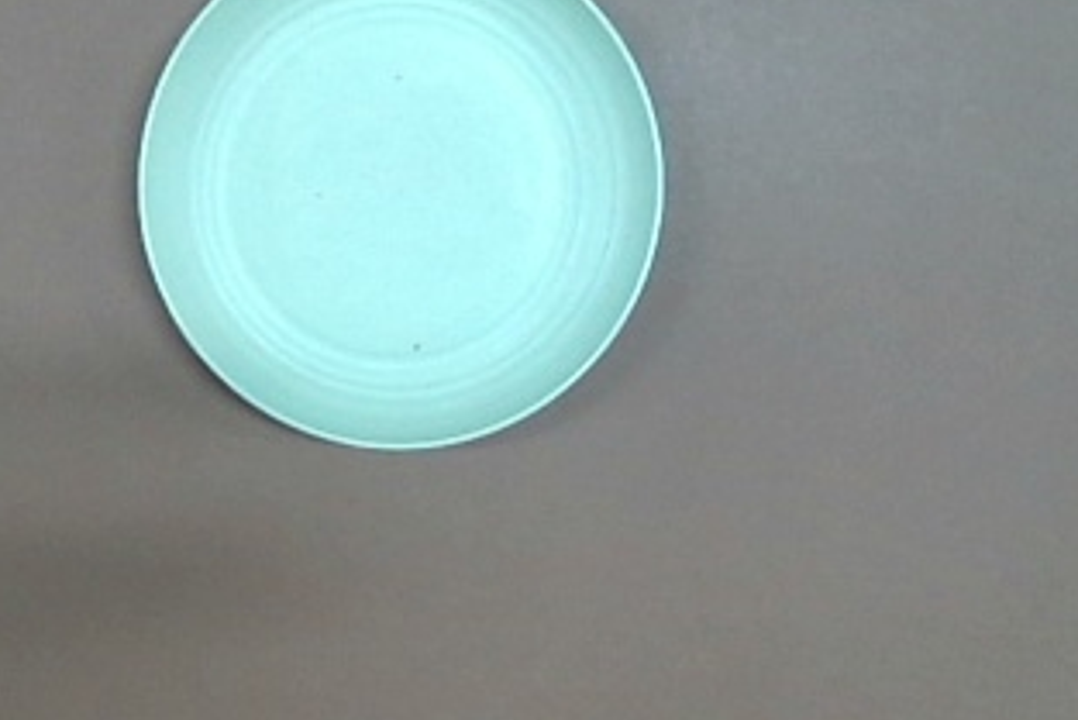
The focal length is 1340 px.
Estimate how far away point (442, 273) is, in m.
0.596
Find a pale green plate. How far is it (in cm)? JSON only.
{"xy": [401, 187], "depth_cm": 59.1}
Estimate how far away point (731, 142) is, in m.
0.593
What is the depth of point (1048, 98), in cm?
59.0
